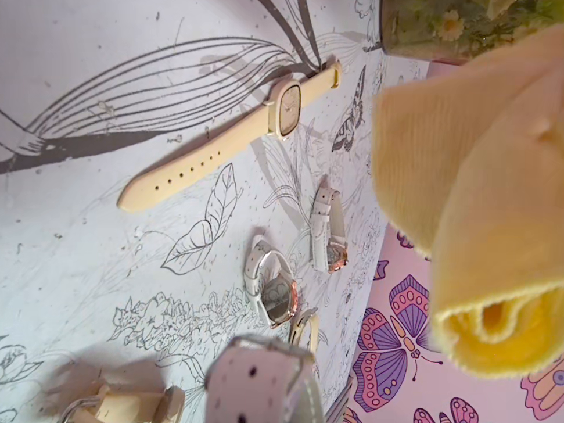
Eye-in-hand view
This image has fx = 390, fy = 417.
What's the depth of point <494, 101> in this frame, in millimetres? About 140 millimetres from the camera.
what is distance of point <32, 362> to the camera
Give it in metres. I'd say 0.13 metres.
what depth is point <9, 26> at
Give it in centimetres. Point <9, 26> sits about 10 centimetres away.
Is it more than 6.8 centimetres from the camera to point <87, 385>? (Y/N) Y
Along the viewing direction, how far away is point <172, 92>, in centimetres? It's 16 centimetres away.
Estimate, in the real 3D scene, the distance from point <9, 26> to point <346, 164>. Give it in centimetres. It comes to 34 centimetres.
